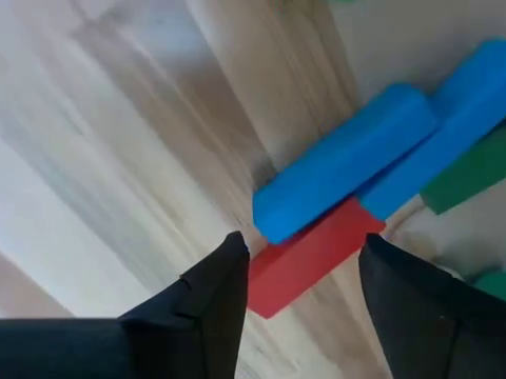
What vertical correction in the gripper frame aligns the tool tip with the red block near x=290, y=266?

down by 0.029 meters

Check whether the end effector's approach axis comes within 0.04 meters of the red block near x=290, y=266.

yes

